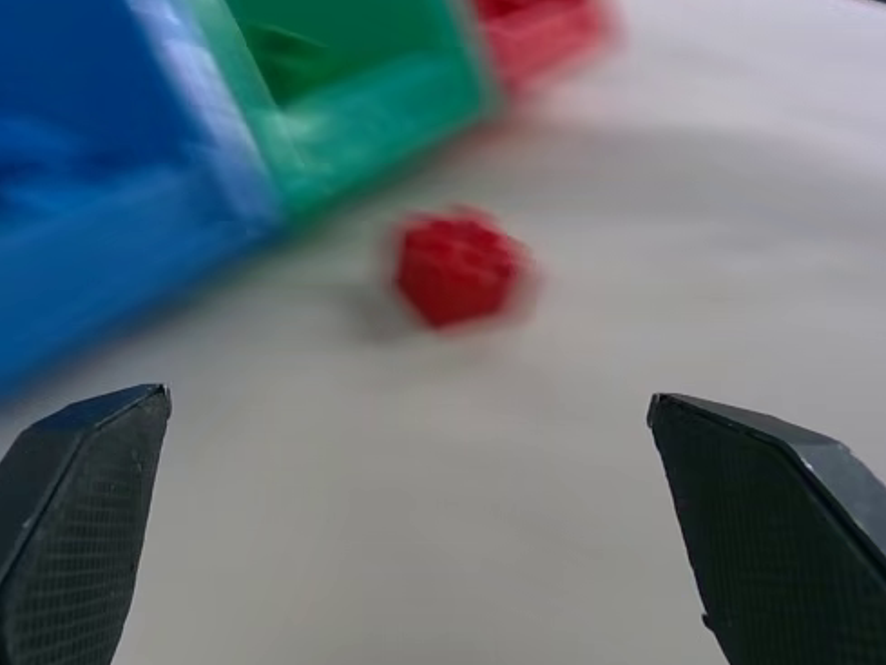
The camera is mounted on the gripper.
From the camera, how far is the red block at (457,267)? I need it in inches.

8.0 inches

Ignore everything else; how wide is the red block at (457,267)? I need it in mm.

40 millimeters

